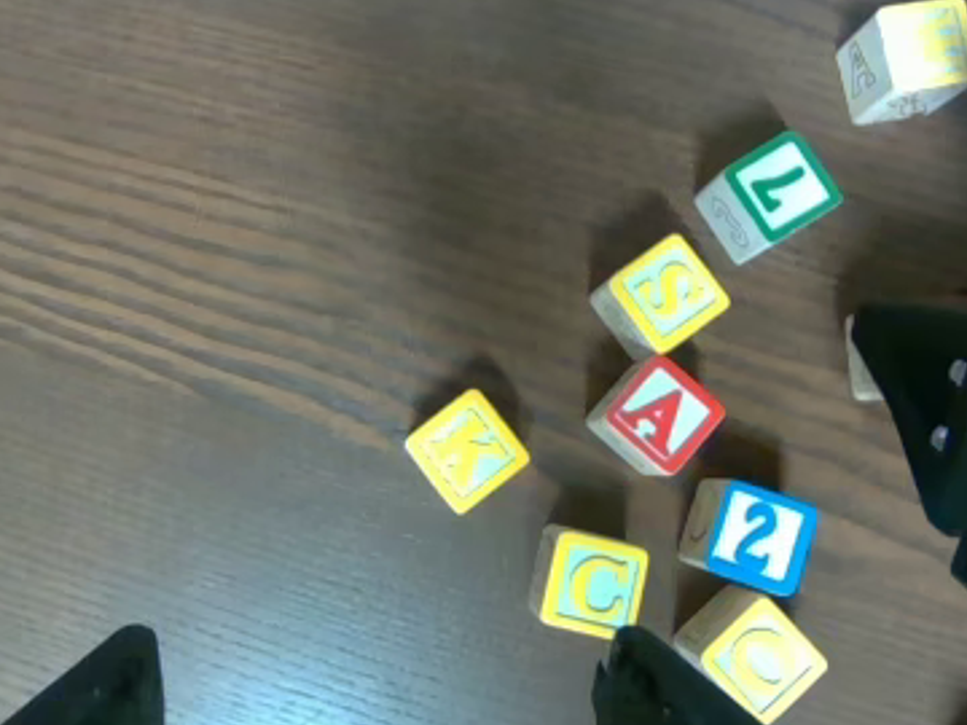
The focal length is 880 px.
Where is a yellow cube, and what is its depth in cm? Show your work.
Pixel: (463, 447)
Endpoints: (429, 480), (503, 422)
Size in the image = sqrt((503 - 429)^2 + (480 - 422)^2) = 94 px
Real size: about 3.0 cm
Distance from the camera = focal length * real size / size in the image = 880 * 3.0 / 94 = 28.1 cm
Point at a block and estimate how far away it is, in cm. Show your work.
Pixel: (654, 420)
Endpoints: (621, 380), (695, 454)
Size in the image = sqrt((695 - 621)^2 + (454 - 380)^2) = 105 px
Real size: about 3.3 cm
Distance from the camera = focal length * real size / size in the image = 880 * 3.3 / 105 = 27.7 cm
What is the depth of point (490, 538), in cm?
30.8
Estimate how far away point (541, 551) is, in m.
0.29
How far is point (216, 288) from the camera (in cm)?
32.1
